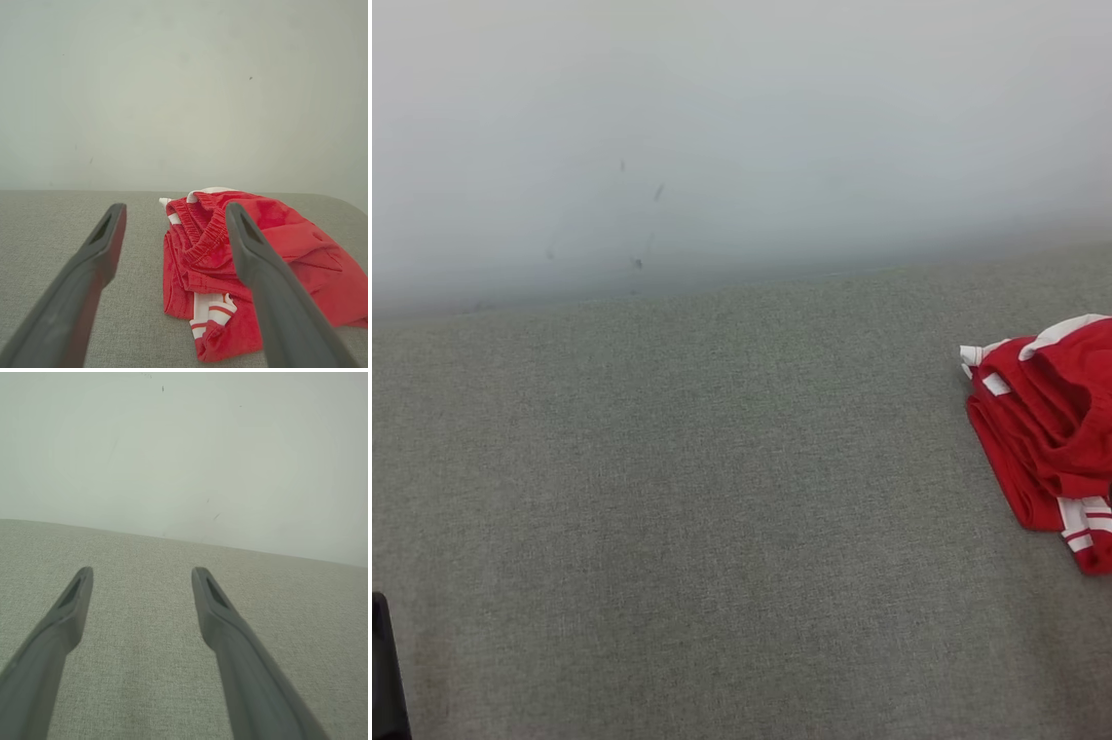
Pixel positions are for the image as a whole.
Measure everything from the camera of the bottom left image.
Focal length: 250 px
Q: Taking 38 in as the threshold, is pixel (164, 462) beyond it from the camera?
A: no
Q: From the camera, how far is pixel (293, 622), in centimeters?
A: Roughly 29.9 cm from the viewpoint.
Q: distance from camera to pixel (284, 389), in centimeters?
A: About 50.8 cm from the camera.
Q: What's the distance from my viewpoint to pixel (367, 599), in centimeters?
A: 39.7 cm, roughly.
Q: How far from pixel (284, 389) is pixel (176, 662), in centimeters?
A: About 54.9 cm.
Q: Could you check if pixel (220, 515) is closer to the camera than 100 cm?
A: yes
